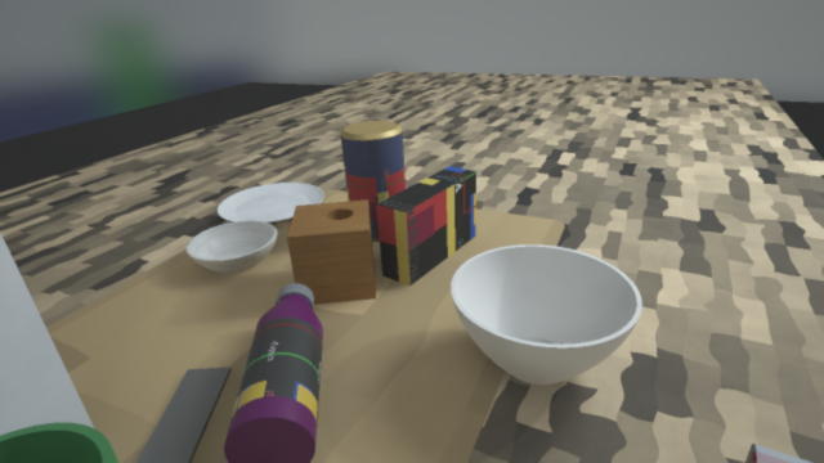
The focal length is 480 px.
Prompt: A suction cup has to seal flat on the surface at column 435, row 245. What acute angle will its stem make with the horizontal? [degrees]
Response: 0

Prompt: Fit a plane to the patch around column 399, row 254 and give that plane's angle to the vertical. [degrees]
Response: 0

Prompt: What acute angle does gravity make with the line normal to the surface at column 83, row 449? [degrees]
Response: 90

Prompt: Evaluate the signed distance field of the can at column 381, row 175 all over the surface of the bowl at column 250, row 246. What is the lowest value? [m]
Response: 0.08

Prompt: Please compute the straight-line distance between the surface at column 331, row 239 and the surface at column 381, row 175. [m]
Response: 0.12

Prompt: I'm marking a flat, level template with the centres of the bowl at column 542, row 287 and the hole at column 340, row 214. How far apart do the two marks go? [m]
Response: 0.20

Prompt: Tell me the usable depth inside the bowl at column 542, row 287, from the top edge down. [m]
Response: 0.06

